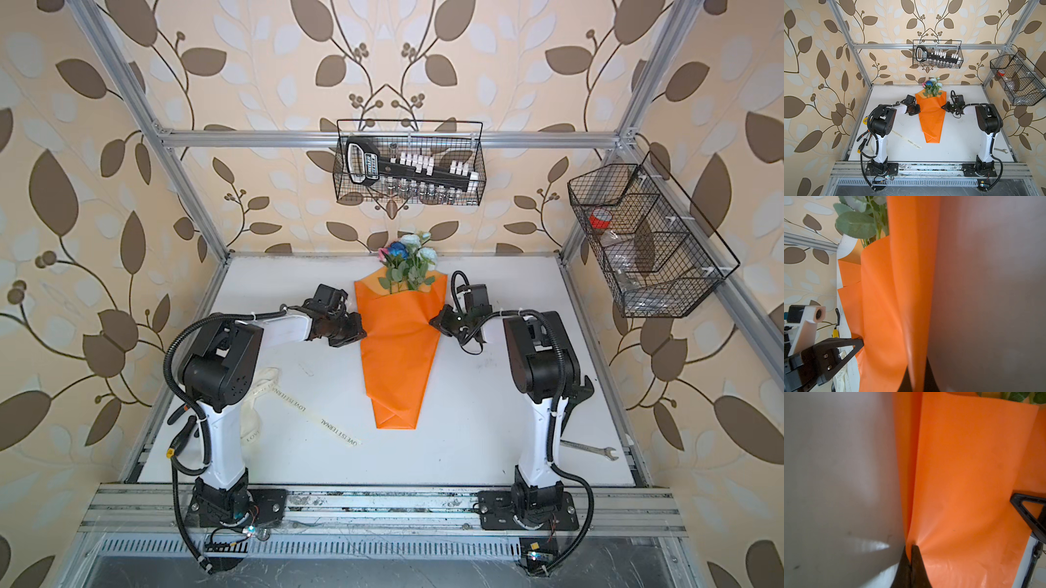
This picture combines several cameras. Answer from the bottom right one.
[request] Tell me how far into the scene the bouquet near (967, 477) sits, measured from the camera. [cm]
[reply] 10.8cm.
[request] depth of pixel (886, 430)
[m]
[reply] 0.070m.
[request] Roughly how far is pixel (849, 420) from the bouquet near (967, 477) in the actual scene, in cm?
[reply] 10.2cm.
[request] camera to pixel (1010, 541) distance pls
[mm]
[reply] 188mm.
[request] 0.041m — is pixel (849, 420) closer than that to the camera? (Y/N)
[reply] N.
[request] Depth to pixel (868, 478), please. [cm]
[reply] 7.0cm.
